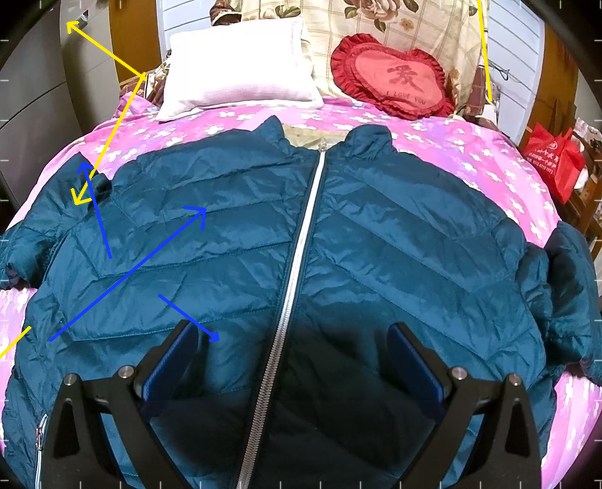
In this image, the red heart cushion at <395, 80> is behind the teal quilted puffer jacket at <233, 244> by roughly thirty-four centimetres.
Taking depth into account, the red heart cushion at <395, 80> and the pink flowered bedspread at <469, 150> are thirty-four centimetres apart.
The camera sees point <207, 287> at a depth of fifteen centimetres.
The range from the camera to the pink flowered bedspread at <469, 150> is thirty-nine centimetres.
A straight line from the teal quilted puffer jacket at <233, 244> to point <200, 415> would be twelve centimetres long.
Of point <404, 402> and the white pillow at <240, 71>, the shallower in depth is point <404, 402>.
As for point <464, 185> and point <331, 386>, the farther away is point <464, 185>.
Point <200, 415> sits ten centimetres from the camera.
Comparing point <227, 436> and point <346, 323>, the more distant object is point <346, 323>.
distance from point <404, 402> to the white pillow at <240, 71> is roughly sixty-five centimetres
